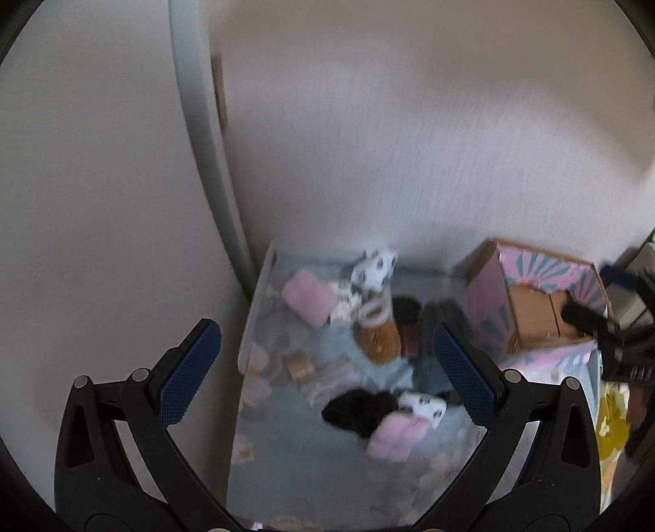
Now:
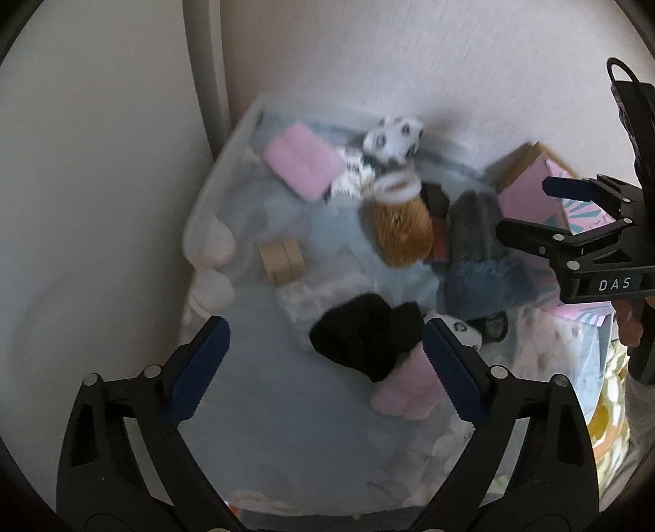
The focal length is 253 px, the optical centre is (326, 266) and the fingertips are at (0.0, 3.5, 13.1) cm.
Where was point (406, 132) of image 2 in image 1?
[380, 265]
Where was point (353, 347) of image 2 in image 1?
[350, 418]
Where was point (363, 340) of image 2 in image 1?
[355, 414]
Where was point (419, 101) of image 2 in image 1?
[390, 234]
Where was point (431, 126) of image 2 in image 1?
[402, 250]
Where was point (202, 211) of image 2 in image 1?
[245, 339]
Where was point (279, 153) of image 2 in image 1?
[292, 291]
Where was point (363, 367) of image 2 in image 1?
[357, 430]
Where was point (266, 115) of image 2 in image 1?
[278, 254]
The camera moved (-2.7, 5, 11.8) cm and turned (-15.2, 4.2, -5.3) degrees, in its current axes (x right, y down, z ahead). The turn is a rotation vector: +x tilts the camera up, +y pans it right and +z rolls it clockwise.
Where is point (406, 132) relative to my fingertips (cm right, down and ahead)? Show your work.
Match in image 1: (380, 265)
Lens distortion: too large to triangulate
Depth by eye ≈ 24.1 cm
Right of the camera ≈ 8.8 cm
Down from the camera ≈ -14.8 cm
Offset = (right, down, depth) − fingertips = (8.8, -14.8, 24.1) − (0.0, 3.5, 13.1) = (8.8, -18.3, 11.0) cm
Between the fingers? no
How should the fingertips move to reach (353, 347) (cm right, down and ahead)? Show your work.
Match in image 1: (350, 418)
Lens distortion: large, but it mostly cancels out here
Without the rotation = (350, 418) rotated by (15.2, -4.2, 5.3) degrees = (320, 338)
Parallax in x = 320 − 353 = -33 px
Pixels from centre = 320 − 326 = -6 px
Depth = (focal length × move right − pixels from centre × move ahead) ÷ parallax = (253 × (-2.7) − (-6) × 11.8) ÷ (-33) = (-683.1 − (-70.8)) ÷ (-33) = -612.3 ÷ (-33) = 18.6 cm
Right of the camera ≈ 2.0 cm
Down from the camera ≈ 6.2 cm
Offset = (right, down, depth) − fingertips = (2.0, 6.2, 18.6) − (0.0, 3.5, 13.1) = (2.0, 2.7, 5.5) cm
Between the fingers? no
